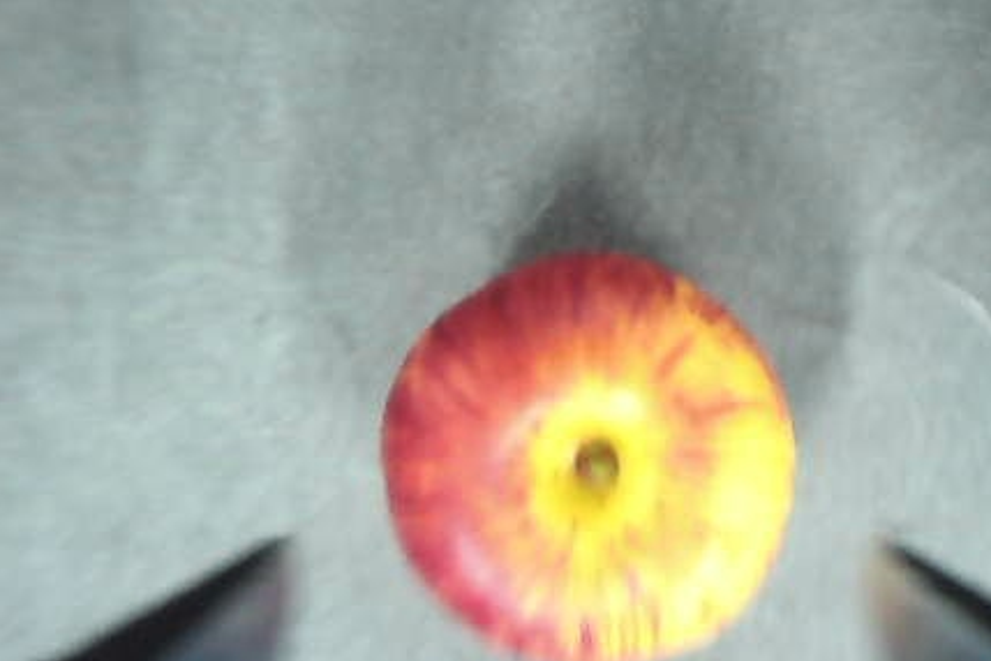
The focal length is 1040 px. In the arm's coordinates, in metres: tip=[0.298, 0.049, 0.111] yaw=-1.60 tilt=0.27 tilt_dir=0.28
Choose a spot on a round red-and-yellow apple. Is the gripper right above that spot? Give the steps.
Round red-and-yellow apple: at (590, 433)
Spot straight below the gripper: (609, 489)
Offset right in the image ≈ -0.003 m
Offset up in the image ≈ 0.010 m
Image right, in the arm's axes = (cos(yaw), sin(yaw)) = (cos(-1.60), sin(-1.60)) = (-0.029, -1.000)
Image up, in the arm's axes = (-sin(yaw), cos(yaw)) = (1.000, -0.029)
Move = offset right × image right + offset up × image up = -0.003 × (-0.029, -1.000) + 0.010 × (1.000, -0.029) = (0.010, 0.003) m
Target = tip + move = (0.298, 0.049) + (0.010, 0.003) = (0.308, 0.052) m
Distance to move = √(0.010² + 0.003²) = 0.010 m
Lined up (within 0.02 m)? 0.010 < 0.02, so yes
